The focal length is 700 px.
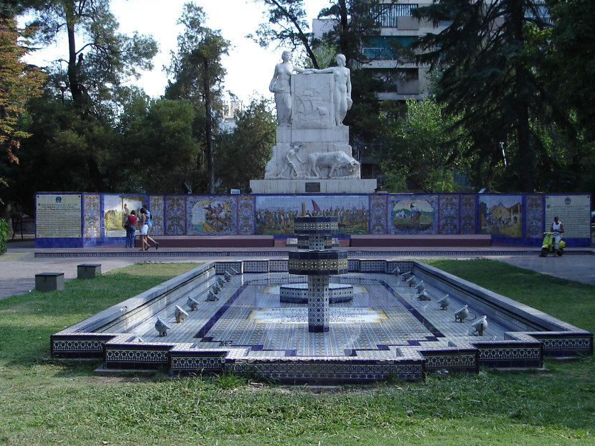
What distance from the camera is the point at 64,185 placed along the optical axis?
3766 centimetres

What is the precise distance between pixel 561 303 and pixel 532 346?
5.17m

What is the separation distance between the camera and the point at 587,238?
26.4 metres

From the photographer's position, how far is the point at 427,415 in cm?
576

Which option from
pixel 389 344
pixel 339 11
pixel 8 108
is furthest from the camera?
pixel 339 11

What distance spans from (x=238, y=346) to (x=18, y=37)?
1800 centimetres

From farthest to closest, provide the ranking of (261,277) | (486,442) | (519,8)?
1. (519,8)
2. (261,277)
3. (486,442)

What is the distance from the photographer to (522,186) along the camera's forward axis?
106 feet

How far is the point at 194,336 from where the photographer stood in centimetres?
930

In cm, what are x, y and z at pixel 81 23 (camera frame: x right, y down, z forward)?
(-1105, -1016, 3604)

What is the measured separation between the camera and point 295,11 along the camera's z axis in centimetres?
4422

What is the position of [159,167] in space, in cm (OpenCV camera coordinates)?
(-766, -304, 3882)

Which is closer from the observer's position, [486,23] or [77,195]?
[77,195]

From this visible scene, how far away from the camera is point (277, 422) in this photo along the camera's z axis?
563cm

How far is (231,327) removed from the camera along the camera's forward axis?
10031mm

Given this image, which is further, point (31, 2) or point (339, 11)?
point (339, 11)

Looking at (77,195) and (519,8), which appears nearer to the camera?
(77,195)

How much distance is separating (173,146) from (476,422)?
108 ft

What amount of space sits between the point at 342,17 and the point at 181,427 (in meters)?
39.9

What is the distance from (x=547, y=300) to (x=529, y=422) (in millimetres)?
7625

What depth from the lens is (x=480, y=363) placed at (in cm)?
750

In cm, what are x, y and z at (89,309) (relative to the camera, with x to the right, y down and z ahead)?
(-347, 144, 1159)

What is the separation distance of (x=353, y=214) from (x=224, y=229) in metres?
5.45
